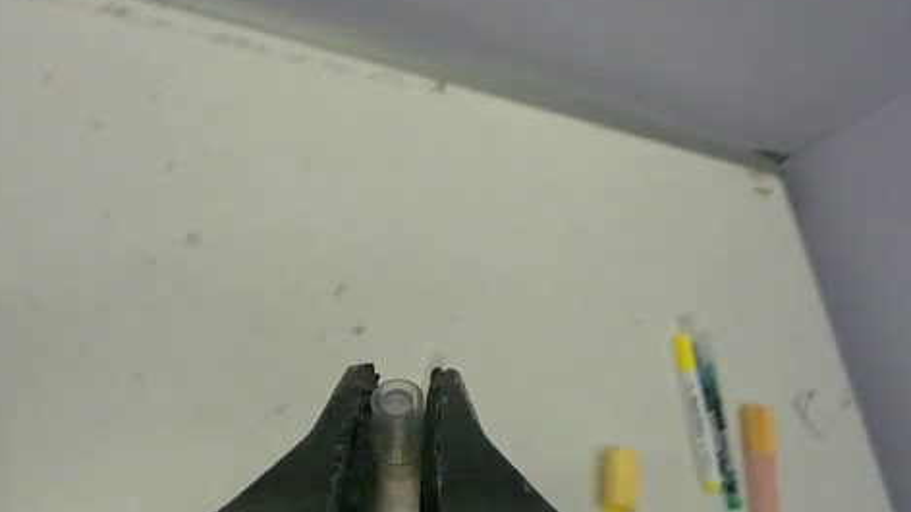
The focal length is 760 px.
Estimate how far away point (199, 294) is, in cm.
40.5
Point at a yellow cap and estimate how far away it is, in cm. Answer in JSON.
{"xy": [684, 344], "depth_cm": 60.9}
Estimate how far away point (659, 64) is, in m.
0.66
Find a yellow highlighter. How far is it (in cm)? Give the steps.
Pixel: (701, 427)
Opposite edges: (682, 332), (712, 492)
Span in the image = sqrt((712 - 682)^2 + (492 - 332)^2) = 163 px
Physical span ≈ 12.5 cm
Distance from the camera = focal length * physical span / span in the image = 760 * 12.5 / 163 = 58.3 cm
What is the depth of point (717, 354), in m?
0.64
